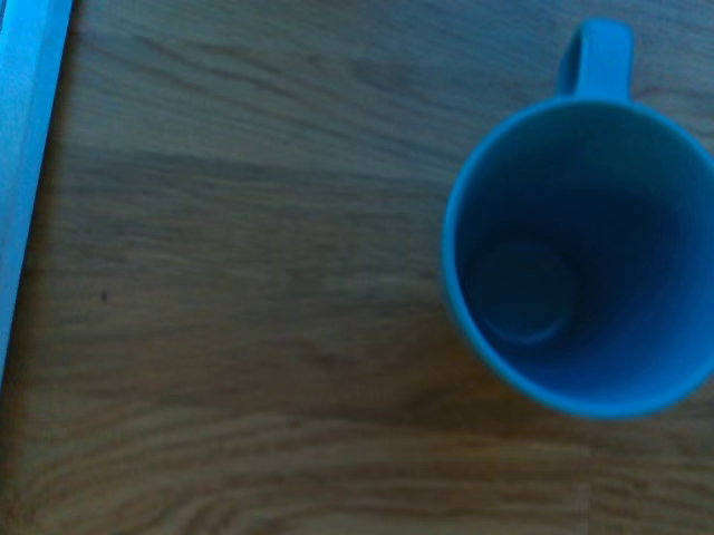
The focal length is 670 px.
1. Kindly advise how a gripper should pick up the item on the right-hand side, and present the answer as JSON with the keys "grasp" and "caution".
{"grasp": "Grip the handle or pinch the rim wall from above", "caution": "Apply gentle force and keep the item steady while lifting"}
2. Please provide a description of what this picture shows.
The picture shows an empty blue mug on a brown wood-grain surface, with the edge of a blue object visible at the left.
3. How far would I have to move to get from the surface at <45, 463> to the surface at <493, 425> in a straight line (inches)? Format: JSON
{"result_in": 7.3}
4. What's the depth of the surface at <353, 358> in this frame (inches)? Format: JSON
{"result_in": 11.1}
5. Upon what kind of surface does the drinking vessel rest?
On a wooden surface.
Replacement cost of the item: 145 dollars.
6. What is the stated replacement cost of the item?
The stated replacement cost is 145 dollars.
